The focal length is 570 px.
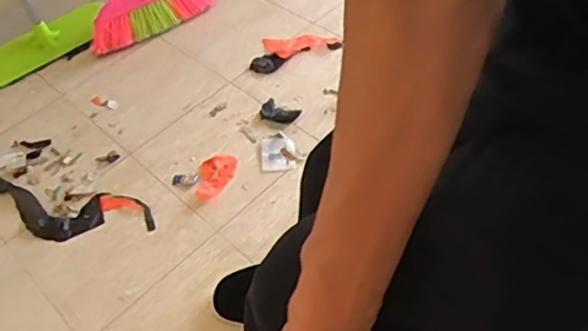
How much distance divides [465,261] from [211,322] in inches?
26.72

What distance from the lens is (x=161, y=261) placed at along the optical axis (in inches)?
41.37

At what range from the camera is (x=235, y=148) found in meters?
1.223

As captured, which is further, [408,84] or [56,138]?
[56,138]

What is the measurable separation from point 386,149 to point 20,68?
4.189ft

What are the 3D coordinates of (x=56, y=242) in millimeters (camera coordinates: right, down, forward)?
(-441, 142, 1065)

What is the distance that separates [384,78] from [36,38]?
1.278 metres

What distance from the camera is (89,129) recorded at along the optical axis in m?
1.264

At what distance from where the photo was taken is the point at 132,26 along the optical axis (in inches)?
56.83

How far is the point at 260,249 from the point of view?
1.055 m

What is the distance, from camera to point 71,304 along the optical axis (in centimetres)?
99.1

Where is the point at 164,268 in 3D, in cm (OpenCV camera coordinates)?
(-23.3, 18.4, 104.2)

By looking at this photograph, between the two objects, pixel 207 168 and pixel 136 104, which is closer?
pixel 207 168

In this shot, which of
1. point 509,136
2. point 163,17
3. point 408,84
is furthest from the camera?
point 163,17

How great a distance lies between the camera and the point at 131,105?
51.84 inches

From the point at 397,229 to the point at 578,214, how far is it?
0.112 m

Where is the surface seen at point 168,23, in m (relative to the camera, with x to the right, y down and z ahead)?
(-0.340, -0.386, 1.511)

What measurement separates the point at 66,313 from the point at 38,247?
5.96 inches

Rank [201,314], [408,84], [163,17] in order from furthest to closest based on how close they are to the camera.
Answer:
[163,17], [201,314], [408,84]

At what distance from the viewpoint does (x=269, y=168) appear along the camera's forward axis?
3.892 ft

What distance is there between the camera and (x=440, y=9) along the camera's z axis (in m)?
0.292

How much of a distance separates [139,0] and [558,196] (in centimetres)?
130.1

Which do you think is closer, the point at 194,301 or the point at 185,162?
the point at 194,301
